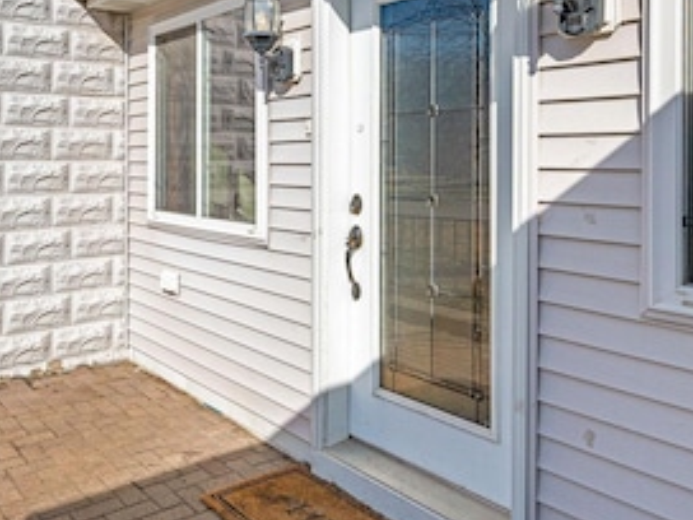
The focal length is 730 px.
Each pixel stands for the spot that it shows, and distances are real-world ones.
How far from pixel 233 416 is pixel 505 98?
2308 mm

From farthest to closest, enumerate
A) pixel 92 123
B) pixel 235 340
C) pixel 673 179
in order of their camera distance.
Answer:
pixel 92 123
pixel 235 340
pixel 673 179

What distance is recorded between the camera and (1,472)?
130 inches

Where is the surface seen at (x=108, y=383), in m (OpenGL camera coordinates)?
(-1.51, -0.76, -4.54)

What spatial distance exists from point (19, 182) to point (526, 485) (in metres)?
3.45

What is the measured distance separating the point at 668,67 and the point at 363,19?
4.79ft

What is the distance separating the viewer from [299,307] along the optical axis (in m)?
3.51

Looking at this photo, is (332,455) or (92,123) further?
(92,123)

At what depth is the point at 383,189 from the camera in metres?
3.21

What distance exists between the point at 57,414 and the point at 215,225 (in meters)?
1.36

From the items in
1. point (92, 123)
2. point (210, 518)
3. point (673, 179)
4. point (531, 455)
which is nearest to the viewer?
point (673, 179)

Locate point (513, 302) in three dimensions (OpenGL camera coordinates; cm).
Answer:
(55, -13, -256)

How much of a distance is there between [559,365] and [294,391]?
4.85ft

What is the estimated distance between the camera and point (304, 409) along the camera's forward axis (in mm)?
3509

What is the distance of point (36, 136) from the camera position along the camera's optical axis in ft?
14.6

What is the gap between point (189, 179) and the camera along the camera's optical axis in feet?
14.1

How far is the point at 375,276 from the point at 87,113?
254 cm

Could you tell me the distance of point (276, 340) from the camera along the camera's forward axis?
3683 mm

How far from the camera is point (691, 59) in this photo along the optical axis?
2.09 m

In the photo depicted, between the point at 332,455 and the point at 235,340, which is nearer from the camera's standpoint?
the point at 332,455

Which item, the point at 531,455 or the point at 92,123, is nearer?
the point at 531,455

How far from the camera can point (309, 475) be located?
3.41m

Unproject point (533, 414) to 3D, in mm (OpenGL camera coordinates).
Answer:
(593, -487, -2533)
